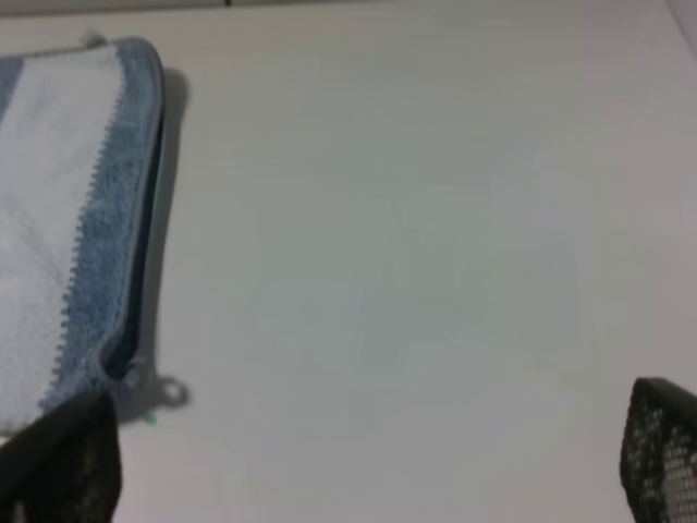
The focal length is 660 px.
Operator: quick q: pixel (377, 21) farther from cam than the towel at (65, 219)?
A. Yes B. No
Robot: A
